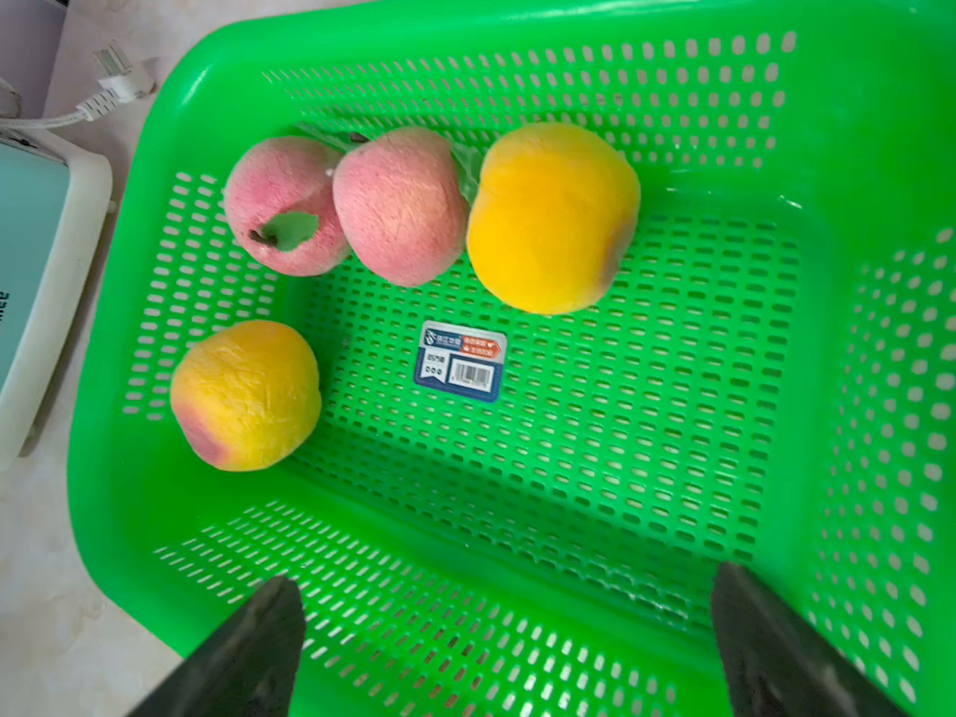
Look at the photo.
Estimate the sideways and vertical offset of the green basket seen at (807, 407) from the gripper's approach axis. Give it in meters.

0.125 m right, then 0.033 m down

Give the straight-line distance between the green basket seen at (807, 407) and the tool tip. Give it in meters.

about 0.168 m

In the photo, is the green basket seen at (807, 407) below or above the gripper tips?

above

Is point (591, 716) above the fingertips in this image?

no

